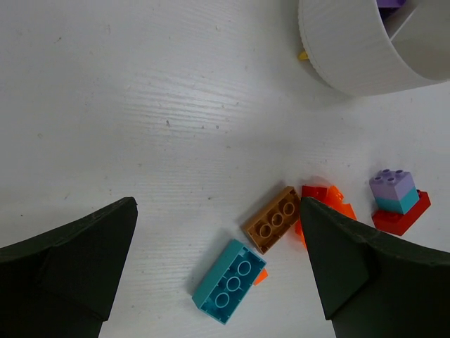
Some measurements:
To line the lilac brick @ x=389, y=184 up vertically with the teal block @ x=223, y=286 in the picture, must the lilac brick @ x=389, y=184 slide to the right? no
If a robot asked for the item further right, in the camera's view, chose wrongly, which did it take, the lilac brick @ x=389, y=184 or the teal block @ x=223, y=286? the teal block
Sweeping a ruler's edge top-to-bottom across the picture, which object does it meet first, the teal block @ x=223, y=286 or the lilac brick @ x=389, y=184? the lilac brick
